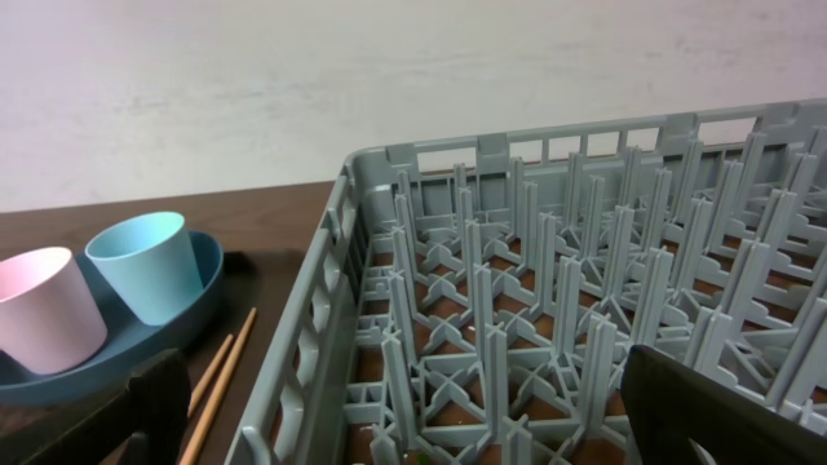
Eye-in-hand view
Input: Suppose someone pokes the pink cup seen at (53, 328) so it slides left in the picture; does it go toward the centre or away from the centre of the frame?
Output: Away from the centre
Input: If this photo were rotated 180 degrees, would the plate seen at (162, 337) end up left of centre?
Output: No
